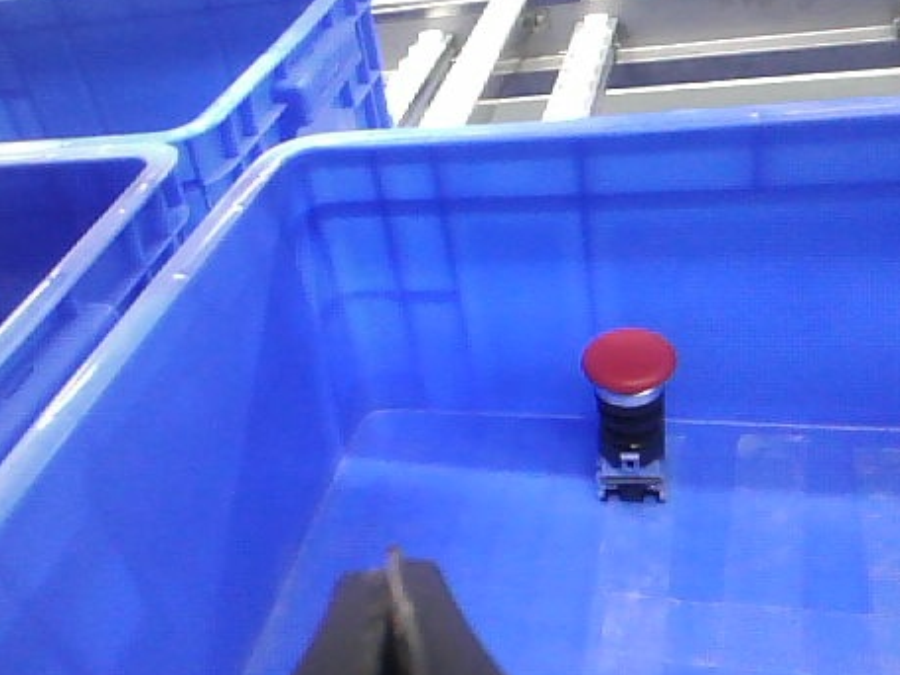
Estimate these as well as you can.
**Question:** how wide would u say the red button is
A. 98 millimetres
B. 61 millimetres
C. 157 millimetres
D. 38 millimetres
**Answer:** D.

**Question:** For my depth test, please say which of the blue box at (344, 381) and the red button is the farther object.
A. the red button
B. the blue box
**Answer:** B.

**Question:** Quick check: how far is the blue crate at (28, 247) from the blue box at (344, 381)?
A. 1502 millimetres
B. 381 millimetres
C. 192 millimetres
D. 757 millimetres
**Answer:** C.

